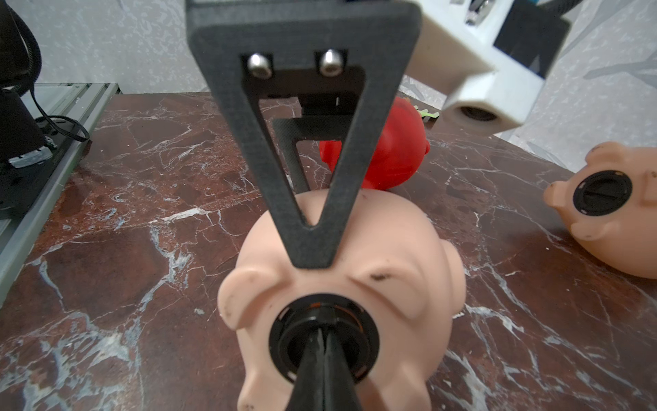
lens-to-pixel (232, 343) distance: 152 mm
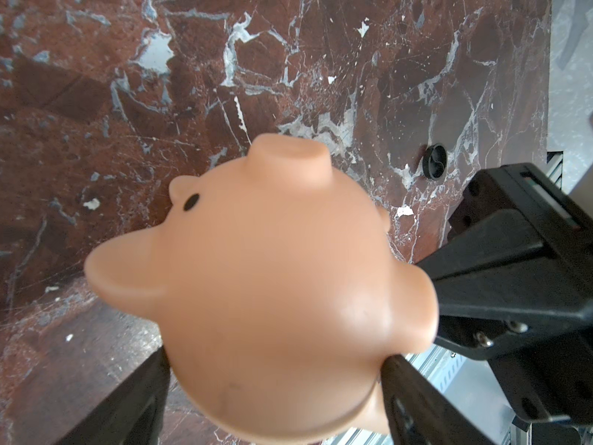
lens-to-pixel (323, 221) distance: 76 mm
